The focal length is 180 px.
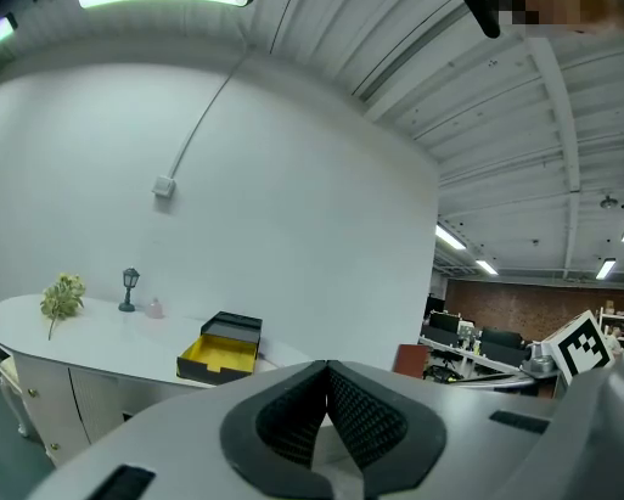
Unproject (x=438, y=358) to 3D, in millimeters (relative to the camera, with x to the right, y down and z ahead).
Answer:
(2738, 2320, 3042)

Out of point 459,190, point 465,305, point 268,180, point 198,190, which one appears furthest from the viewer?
point 465,305

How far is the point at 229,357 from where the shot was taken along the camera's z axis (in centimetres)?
51.3

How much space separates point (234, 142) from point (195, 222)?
0.481 meters

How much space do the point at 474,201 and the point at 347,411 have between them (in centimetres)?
297.9

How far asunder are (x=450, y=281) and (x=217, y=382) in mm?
6576

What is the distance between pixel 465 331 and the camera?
235.6cm

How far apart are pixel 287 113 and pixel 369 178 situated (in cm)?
69.5

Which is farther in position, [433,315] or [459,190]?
[433,315]

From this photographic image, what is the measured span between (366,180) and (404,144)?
2.284 ft

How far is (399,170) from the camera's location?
137.4 cm

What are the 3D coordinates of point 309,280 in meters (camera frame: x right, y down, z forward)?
(-0.015, 0.170, 1.012)

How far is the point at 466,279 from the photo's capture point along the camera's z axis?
4.510 meters

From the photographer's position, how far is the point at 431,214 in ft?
4.918

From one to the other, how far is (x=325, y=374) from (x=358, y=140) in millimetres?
1482

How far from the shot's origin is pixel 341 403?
3.14 inches

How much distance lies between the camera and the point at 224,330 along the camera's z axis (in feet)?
1.953

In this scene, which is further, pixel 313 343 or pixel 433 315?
pixel 433 315

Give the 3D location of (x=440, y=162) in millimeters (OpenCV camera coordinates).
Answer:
(1384, -992, 1654)

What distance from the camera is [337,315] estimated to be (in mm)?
1057

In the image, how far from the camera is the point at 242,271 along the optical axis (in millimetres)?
886

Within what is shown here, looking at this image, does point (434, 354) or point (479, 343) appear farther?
point (434, 354)

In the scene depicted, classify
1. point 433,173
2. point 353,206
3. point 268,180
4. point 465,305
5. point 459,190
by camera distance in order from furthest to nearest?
point 465,305
point 459,190
point 433,173
point 353,206
point 268,180
